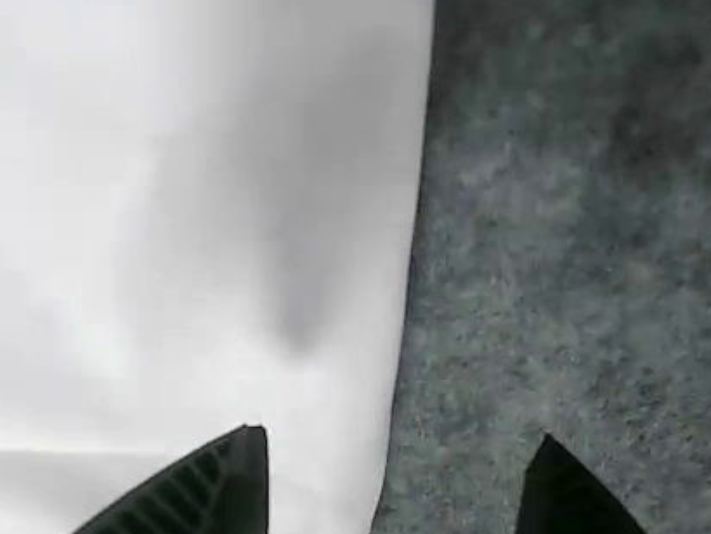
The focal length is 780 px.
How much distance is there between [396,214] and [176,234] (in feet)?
0.14

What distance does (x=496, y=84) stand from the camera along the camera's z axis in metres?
0.14

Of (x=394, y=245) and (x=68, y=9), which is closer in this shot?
(x=68, y=9)

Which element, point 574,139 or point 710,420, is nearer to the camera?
point 574,139

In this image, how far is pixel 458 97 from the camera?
0.14m

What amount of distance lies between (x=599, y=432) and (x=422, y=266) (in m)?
0.06

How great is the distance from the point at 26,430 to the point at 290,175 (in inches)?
3.14

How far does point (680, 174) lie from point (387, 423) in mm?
74

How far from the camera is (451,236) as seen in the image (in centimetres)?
14.7

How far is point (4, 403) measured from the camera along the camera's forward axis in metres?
0.16

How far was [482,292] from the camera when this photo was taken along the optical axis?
152 millimetres

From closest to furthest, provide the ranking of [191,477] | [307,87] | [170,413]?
1. [191,477]
2. [307,87]
3. [170,413]

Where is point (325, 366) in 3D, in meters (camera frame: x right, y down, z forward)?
(-0.006, 0.020, 0.158)

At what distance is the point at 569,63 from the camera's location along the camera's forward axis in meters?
0.14

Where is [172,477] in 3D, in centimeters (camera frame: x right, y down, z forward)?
(-2.7, 3.1, 11.1)

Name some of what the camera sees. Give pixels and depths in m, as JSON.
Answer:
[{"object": "white shirt", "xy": [97, 221], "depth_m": 0.143}]

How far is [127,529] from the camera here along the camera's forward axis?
0.10 metres

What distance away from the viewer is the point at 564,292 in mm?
153
